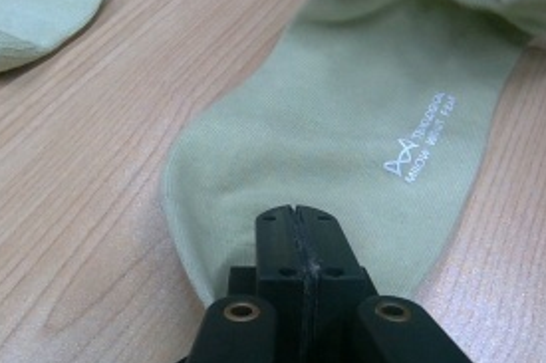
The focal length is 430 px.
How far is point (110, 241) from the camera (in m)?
0.12
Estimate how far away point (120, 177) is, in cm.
12.8
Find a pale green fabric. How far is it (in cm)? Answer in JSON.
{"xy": [346, 135], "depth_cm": 12.1}
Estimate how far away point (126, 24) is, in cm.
16.4
